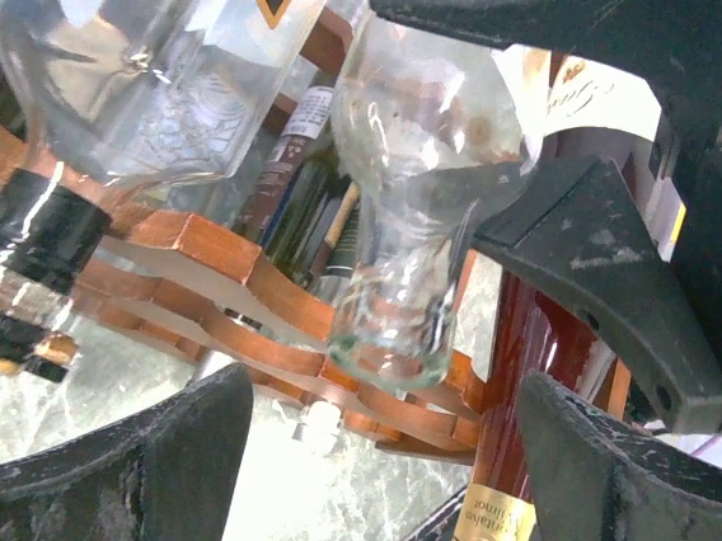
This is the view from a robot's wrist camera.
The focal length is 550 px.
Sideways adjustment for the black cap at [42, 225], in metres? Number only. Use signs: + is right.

-0.099

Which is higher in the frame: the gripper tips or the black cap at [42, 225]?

the black cap at [42, 225]

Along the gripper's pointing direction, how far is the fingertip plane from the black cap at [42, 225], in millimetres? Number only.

36

